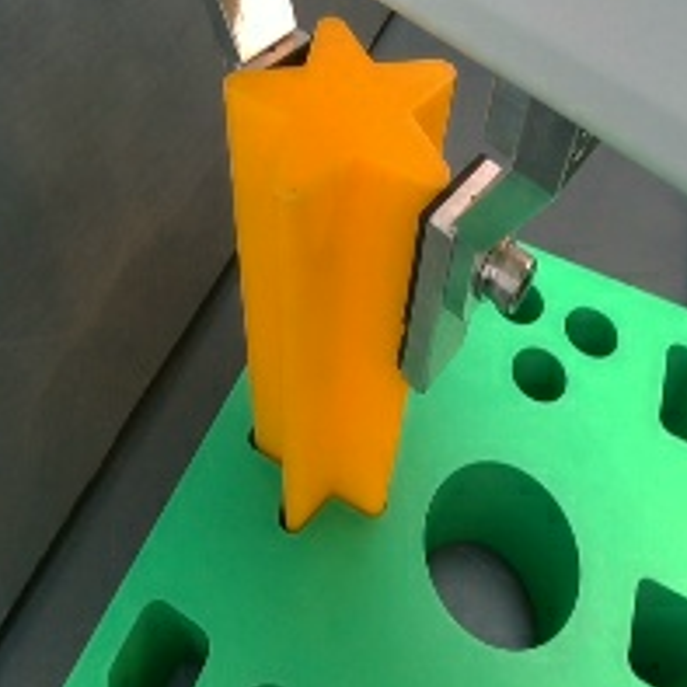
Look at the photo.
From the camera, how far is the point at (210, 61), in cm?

Around 32.8 centimeters

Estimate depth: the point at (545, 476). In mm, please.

Around 202 millimeters

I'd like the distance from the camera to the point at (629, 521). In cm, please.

Around 19.3 centimeters

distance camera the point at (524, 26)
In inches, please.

Around 2.8 inches

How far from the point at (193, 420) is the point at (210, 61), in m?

Around 0.165 meters

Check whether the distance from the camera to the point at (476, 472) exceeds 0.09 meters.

Yes

